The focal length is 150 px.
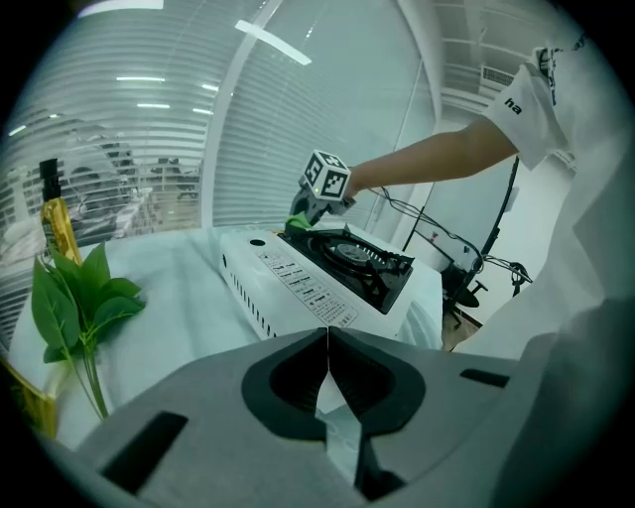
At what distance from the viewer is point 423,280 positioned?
18.84 inches

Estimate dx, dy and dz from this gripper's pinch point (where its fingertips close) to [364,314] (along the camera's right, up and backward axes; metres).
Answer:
(0.035, -0.008, -0.034)

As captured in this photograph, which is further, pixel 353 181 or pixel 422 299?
pixel 422 299

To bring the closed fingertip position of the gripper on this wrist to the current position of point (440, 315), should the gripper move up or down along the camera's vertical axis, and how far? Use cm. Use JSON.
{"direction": "down", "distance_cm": 10.6}

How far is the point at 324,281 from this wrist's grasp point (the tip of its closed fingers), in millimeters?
69

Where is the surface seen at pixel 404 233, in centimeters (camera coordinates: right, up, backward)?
(120.0, 29.7, -202.6)

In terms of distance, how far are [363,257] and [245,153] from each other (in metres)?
0.445

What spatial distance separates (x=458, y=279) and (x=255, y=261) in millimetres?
2157

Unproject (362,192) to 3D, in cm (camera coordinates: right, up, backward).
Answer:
(26.8, 40.6, -93.9)

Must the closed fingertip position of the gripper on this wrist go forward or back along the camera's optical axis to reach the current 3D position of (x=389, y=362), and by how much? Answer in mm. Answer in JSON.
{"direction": "back", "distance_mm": 55}

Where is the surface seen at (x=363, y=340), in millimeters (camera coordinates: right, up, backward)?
(25, -53, -82)

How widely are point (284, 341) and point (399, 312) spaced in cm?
14.1

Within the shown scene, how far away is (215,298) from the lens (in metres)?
0.193

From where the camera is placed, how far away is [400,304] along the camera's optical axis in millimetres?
177

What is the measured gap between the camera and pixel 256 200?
481 mm

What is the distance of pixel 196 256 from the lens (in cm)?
25.6

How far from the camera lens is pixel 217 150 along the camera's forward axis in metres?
0.293

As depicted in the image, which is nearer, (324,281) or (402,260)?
(324,281)

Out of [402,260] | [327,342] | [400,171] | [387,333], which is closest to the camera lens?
[327,342]

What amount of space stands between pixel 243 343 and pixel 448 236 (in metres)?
1.366

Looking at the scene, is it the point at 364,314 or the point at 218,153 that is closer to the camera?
the point at 364,314

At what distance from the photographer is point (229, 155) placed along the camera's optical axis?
0.342 metres

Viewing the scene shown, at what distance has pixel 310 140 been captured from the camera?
48.8 cm

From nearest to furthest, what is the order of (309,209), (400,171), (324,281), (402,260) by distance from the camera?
(324,281) < (400,171) < (402,260) < (309,209)

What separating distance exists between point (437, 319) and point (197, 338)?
1.497 ft

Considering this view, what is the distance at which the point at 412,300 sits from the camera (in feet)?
0.628

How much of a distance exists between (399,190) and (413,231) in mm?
548
